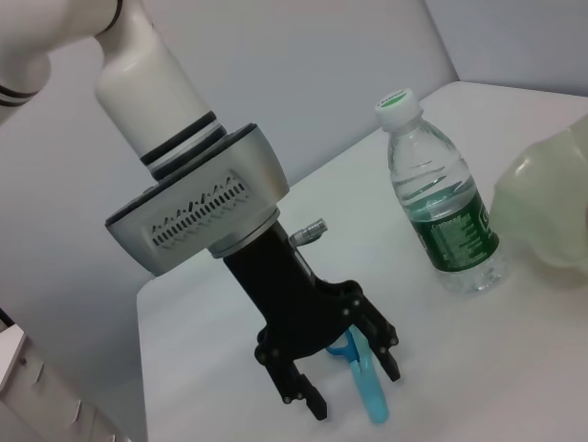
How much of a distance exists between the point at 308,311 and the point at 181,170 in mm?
129

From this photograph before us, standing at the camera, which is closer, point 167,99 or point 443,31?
point 167,99

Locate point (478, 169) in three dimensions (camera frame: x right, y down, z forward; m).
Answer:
(0.206, -0.057, 0.650)

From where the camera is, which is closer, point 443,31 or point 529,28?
point 529,28

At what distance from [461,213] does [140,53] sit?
0.855ft

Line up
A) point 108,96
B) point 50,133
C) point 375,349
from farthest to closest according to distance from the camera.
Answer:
1. point 50,133
2. point 375,349
3. point 108,96

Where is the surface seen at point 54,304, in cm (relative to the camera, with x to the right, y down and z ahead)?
(-34.6, 12.1, 84.5)

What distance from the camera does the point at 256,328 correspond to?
611 millimetres

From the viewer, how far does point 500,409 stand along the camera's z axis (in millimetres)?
382

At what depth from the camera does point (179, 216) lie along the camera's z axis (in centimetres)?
34.0

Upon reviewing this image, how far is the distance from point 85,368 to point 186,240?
63.8cm

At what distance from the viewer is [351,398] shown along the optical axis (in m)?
0.46

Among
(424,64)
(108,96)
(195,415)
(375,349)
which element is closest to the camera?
(108,96)

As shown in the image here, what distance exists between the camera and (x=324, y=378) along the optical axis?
1.619 feet

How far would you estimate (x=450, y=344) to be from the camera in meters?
0.45

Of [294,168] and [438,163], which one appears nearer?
[438,163]

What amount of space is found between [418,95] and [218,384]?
0.56m

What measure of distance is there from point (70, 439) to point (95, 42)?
1.13 meters

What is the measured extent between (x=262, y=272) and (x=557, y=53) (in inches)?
19.55

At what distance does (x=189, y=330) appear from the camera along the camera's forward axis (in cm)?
68.1

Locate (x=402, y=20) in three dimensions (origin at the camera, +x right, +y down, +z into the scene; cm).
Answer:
(16.1, -29.6, 86.3)

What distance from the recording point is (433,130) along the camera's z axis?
444 mm

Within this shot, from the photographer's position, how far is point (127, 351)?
90.2 cm
